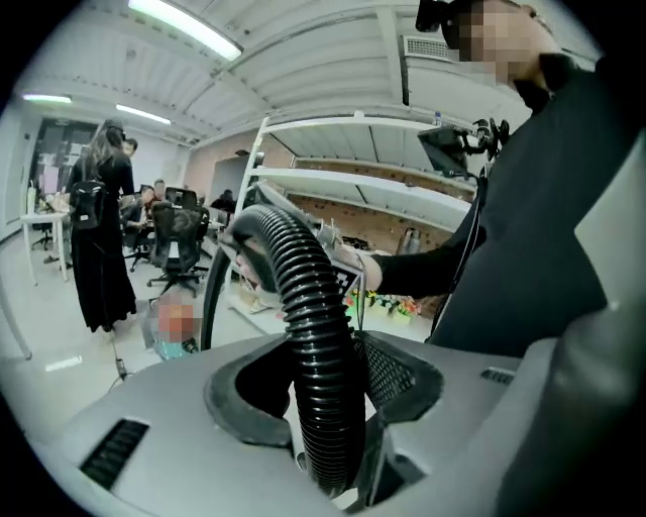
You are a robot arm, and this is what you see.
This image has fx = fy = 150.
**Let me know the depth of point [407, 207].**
1125 millimeters.

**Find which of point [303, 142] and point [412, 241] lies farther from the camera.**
Point [303, 142].

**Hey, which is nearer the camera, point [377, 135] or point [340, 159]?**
Point [377, 135].

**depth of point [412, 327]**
1019 millimeters.

